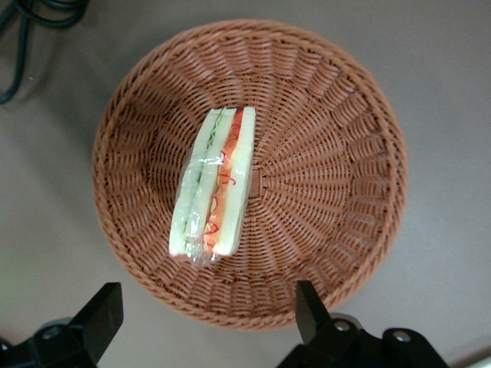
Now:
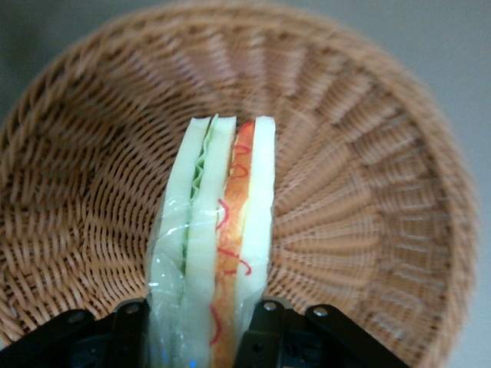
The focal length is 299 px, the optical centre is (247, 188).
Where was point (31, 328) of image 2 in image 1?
[122, 229]
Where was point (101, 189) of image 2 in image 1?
[162, 143]
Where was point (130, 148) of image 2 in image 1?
[182, 115]
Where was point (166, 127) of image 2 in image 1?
[207, 101]
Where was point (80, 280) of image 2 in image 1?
[146, 205]
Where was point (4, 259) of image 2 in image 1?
[107, 182]
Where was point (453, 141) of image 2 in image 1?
[389, 108]
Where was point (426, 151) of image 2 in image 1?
[373, 115]
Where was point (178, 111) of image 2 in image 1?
[214, 90]
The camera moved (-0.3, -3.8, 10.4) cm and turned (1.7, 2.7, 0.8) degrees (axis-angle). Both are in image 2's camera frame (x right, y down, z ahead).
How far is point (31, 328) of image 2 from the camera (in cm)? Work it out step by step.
Same point in image 1: (122, 229)
Lens distortion: small
Without the rotation = (122, 229) rotated by (-1.7, -2.7, -0.8) degrees = (105, 241)
Shift in y = 241 - 328 = -87 px
Pixels from centre = 241 - 188 = 53 px
Depth = (focal length · move down - pixels from centre · move ahead) / shift = (299 · (-3.8) - 53 · 10.4) / (-87) = (-1136.2 - 551.2) / (-87) = -1687.4 / (-87) = 19.4 cm
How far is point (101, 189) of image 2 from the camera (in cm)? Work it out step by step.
Same point in image 1: (162, 143)
Lens distortion: small
Without the rotation = (162, 143) rotated by (-1.7, -2.7, -0.8) degrees = (146, 153)
Shift in x = 146 - 101 = 45 px
Pixels from centre = 146 - 247 = -101 px
Depth = (focal length · move right - pixels from centre · move ahead) / shift = (299 · (-0.3) - (-101) · 10.4) / 45 = (-89.7 - (-1050.4)) / 45 = 960.7 / 45 = 21.3 cm
